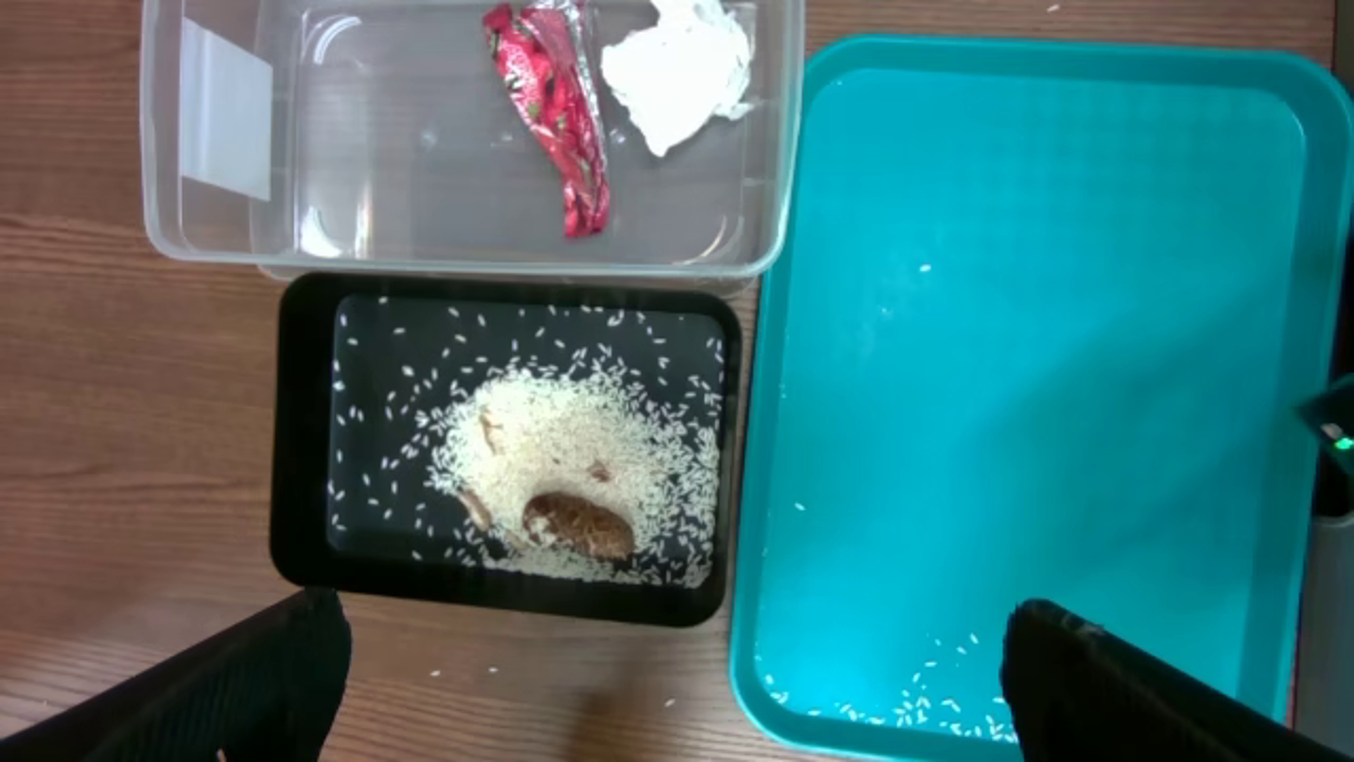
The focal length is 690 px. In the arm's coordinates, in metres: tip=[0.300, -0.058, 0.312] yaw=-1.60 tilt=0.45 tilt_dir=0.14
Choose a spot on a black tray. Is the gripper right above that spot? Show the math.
Black tray: pixel (354, 559)
Going straight down, the gripper lands at: (719, 431)
Gap right in the picture ~ -0.230 m
Gap up in the picture ~ -0.086 m
Picture right, in the arm's axes = (cos(yaw), sin(yaw)) = (cos(-1.60), sin(-1.60)) = (-0.029, -1.000)
Picture up, in the arm's axes = (-sin(yaw), cos(yaw)) = (1.000, -0.029)
Move = gap right * picture right + gap up * picture up = -0.230 * (-0.029, -1.000) + (-0.086) * (1.000, -0.029) = (-0.079, 0.232) m
New position = tip + move = (0.300, -0.058) + (-0.079, 0.232) = (0.221, 0.174) m
Length of the move = sqrt((-0.079)**2 + 0.232**2) = 0.245 m
Lined up (within 0.02 m)? 0.245 >= 0.02, so no
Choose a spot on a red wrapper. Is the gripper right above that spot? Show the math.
Red wrapper: pixel (538, 39)
Going straight down, the gripper lands at: (719, 431)
Gap right in the picture ~ -0.102 m
Gap up in the picture ~ 0.220 m
Picture right, in the arm's axes = (cos(yaw), sin(yaw)) = (cos(-1.60), sin(-1.60)) = (-0.029, -1.000)
Picture up, in the arm's axes = (-sin(yaw), cos(yaw)) = (1.000, -0.029)
Move = gap right * picture right + gap up * picture up = -0.102 * (-0.029, -1.000) + 0.220 * (1.000, -0.029) = (0.223, 0.096) m
New position = tip + move = (0.300, -0.058) + (0.223, 0.096) = (0.523, 0.038) m
Length of the move = sqrt(0.223**2 + 0.096**2) = 0.243 m
Lined up (within 0.02 m)? 0.243 >= 0.02, so no
